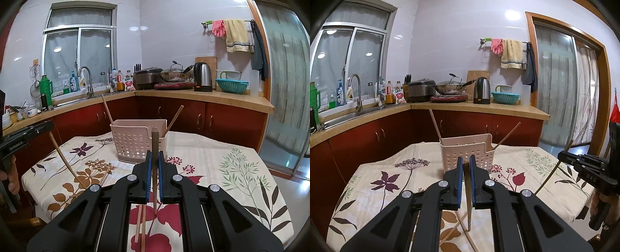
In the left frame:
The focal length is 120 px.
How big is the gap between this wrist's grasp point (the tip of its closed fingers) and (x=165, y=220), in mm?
196

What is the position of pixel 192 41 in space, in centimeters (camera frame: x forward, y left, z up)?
(106.9, -42.5, 95.1)

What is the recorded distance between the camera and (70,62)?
1.138m

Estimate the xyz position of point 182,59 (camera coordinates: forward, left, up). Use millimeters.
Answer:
(1253, -324, 782)

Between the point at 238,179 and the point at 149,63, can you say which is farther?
the point at 149,63

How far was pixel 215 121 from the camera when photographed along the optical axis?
25.84 inches

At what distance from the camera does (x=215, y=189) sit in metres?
0.063

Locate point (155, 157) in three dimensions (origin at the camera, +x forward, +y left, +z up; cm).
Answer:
(11.5, -0.1, -3.2)

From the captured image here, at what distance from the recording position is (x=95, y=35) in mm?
1261

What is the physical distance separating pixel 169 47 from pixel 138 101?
861mm

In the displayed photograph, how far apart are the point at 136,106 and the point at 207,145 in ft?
2.828

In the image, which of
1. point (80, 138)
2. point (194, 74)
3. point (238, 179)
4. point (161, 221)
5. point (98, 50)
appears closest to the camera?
point (161, 221)

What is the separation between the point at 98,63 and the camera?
1.433 m

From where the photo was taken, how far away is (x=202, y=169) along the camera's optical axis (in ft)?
1.168

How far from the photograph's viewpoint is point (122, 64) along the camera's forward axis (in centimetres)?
153.5

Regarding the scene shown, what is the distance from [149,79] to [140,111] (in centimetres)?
35.2

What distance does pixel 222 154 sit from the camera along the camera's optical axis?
0.415m

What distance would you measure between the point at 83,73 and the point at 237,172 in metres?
1.721

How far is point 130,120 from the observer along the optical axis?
1.389 ft

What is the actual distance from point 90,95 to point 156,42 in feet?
3.813

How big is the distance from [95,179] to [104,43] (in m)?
1.868

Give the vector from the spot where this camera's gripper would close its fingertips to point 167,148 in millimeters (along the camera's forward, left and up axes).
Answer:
(374, -52, -66)

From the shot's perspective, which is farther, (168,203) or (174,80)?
(174,80)

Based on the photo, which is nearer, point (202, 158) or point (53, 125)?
point (53, 125)

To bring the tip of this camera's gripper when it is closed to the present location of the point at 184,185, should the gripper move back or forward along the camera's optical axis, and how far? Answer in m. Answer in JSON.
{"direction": "back", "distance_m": 0.059}

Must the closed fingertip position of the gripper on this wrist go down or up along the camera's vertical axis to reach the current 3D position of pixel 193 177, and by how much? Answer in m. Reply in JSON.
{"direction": "down", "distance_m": 0.125}

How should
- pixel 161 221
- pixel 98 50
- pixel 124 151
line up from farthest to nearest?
pixel 98 50 → pixel 124 151 → pixel 161 221
